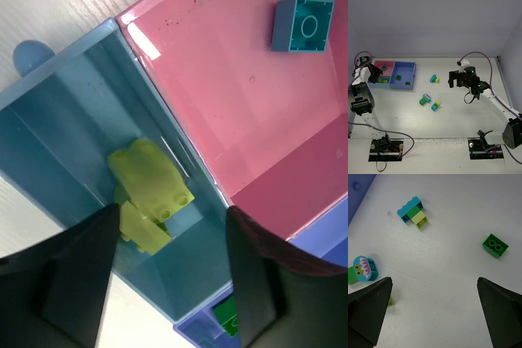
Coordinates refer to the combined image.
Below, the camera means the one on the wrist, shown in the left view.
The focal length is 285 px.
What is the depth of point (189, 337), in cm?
20.3
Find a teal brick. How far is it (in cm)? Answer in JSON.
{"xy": [302, 25], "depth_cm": 18.6}
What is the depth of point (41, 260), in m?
0.077
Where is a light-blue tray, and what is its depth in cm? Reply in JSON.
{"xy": [46, 137], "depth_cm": 17.9}
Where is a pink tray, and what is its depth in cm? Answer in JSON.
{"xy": [242, 109], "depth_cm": 21.8}
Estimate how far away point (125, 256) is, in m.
0.185
